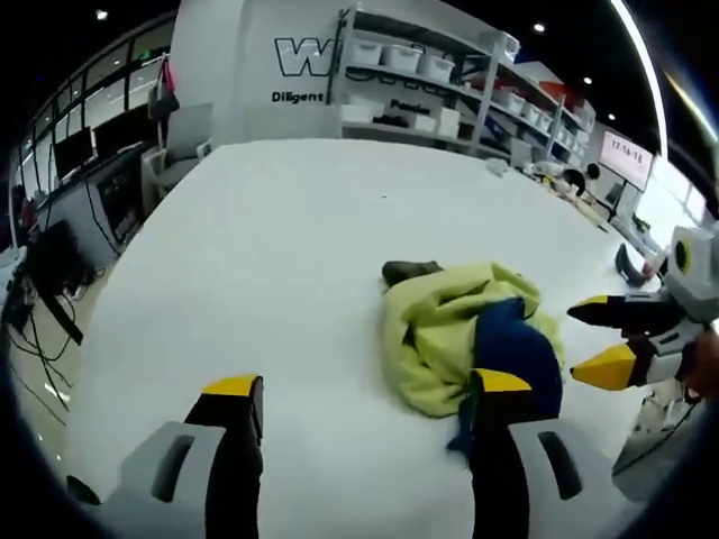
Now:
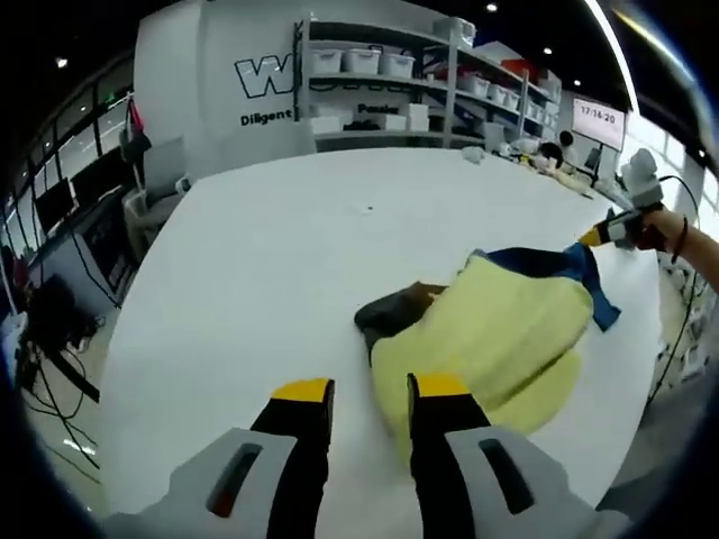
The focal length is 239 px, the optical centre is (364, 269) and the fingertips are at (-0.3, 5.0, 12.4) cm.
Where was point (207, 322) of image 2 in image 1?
[200, 281]
